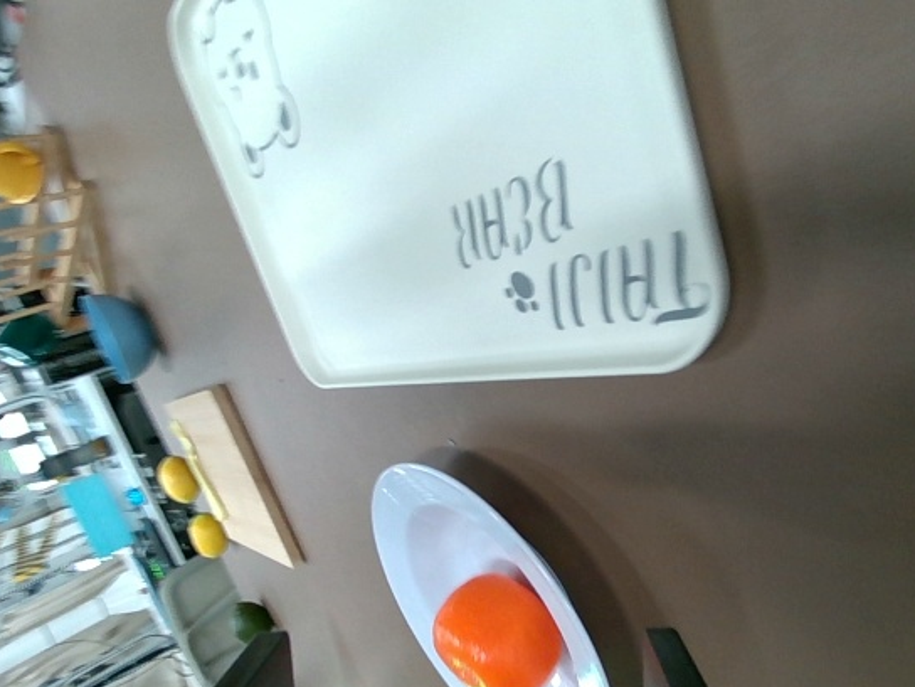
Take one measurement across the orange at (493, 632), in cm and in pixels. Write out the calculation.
True size ≈ 6.9 cm
Edges: (454, 592), (544, 683)
Apparent size = √((544 − 454)² + (683 − 592)²) = 128 px
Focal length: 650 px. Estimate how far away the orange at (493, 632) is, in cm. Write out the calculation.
Depth = focal length × true size / apparent size = 650 × 6.9 / 128 = 35.0 cm
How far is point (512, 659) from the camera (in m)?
0.341
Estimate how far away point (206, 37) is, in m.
0.428
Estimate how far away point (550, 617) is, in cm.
35.0
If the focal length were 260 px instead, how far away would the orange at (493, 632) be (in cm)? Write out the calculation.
Depth = focal length × true size / apparent size = 260 × 6.9 / 128 = 14.0 cm
